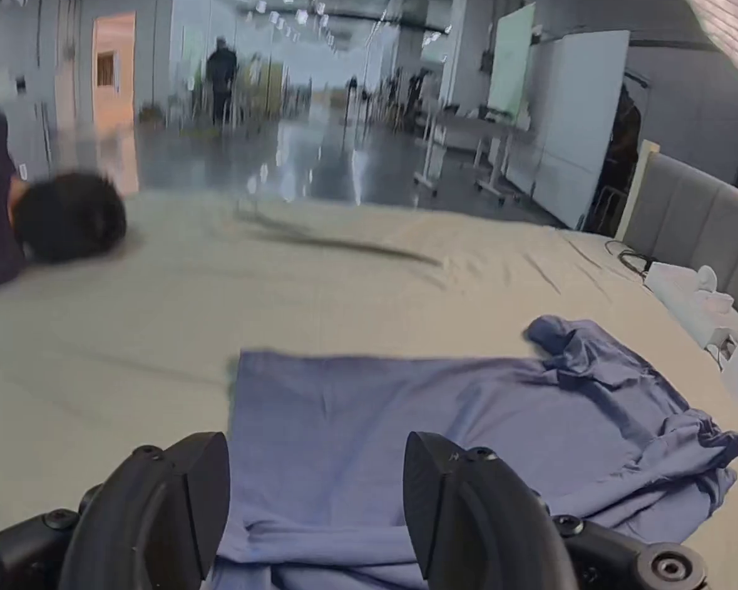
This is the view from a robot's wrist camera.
> Is it the case that point x=70, y=367 lies farther from the camera than point x=267, y=107? (Y/N)
N
> Is it the case that point x=303, y=305 lies farther from the camera than point x=102, y=77? (Y/N)
N
> Is it the case that point x=502, y=381 lies farther from the camera than point x=328, y=79? (Y/N)
N
